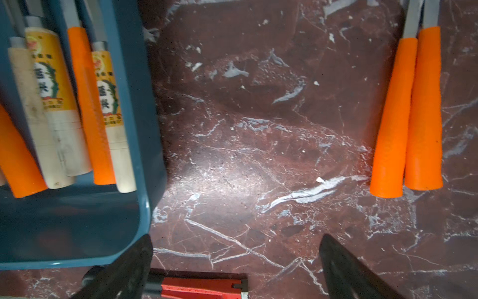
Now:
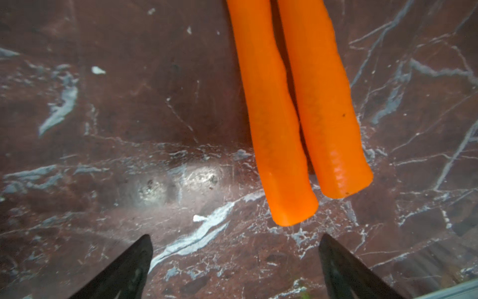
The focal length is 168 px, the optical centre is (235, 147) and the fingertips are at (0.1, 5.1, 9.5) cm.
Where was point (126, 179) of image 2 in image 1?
[296, 140]
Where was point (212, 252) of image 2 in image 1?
[316, 208]
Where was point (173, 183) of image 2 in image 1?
[318, 152]
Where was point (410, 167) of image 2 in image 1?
[461, 196]
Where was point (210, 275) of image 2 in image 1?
[305, 226]
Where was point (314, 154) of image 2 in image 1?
[411, 159]
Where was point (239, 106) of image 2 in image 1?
[372, 121]
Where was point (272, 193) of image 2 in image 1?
[379, 174]
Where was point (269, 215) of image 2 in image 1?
[361, 195]
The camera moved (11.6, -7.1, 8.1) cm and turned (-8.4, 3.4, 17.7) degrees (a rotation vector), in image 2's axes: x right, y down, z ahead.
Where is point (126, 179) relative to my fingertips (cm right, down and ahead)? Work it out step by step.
Match in image 1: (296, 140)
Lens distortion: small
Corrected for the turn = (296, 140) rotated by (8.4, -3.4, -17.7) degrees = (278, 99)
Shift in x = 278 - 126 = 152 px
Pixels from centre = 278 - 235 = 43 px
Depth = (focal length × move right - pixels from centre × move ahead) / shift = (168 × 11.6 - 43 × 8.1) / 152 = (1948.8 - 348.3) / 152 = 1600.5 / 152 = 10.5 cm
Right of the camera = (x - centre x) × depth / focal length = (126 - 235) × 10.5 / 168 = -6.8 cm
Down from the camera = (y - centre y) × depth / focal length = (179 - 147) × 10.5 / 168 = 2.0 cm
Offset = (right, down, depth) - fingertips = (-6.8, 2.0, 10.5) - (0.1, 5.1, 9.5) = (-6.9, -3.1, 1.0) cm
Is that point where the fingertips would close? no
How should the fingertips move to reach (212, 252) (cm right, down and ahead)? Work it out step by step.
Match in image 1: (316, 208)
Lens distortion: small
Corrected for the turn = (316, 208) rotated by (8.4, -3.4, -17.7) degrees = (312, 156)
Shift in x = 312 - 212 = 100 px
Pixels from centre = 312 - 235 = 77 px
Depth = (focal length × move right - pixels from centre × move ahead) / shift = (168 × 11.6 - 77 × 8.1) / 100 = (1948.8 - 623.7) / 100 = 1325.1 / 100 = 13.3 cm
Right of the camera ≈ -1.8 cm
Down from the camera ≈ 7.7 cm
Offset = (right, down, depth) - fingertips = (-1.8, 7.7, 13.3) - (0.1, 5.1, 9.5) = (-1.9, 2.6, 3.8) cm
Is that point where the fingertips would close? no
